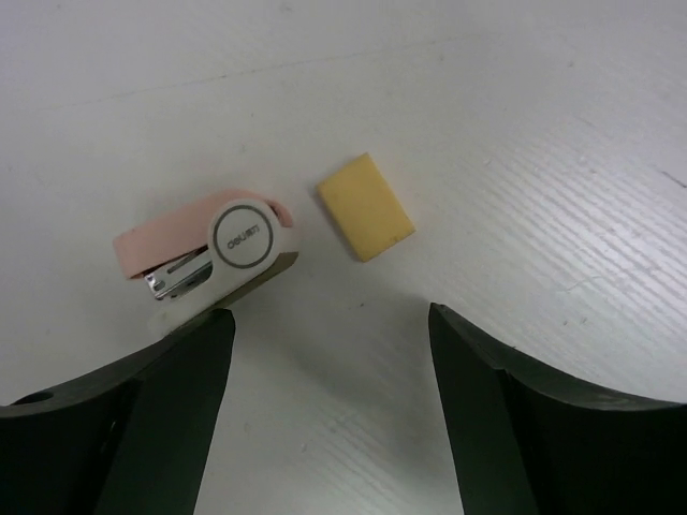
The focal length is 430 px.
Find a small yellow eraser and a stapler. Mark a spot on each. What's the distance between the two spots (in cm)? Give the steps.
Small yellow eraser: at (370, 217), depth ≈ 14.6 cm
Stapler: at (213, 249), depth ≈ 14.2 cm
Offset across the image ≈ 5.4 cm
Depth offset = 14.6 − 14.2 = 0.4 cm
Straight-line distance = √(offset across the image² + depth offset²) = √(5.4² + 0.4²) = 5.4 cm
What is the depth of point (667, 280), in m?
0.142
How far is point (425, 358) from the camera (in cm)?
15.7
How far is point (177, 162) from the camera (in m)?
0.170
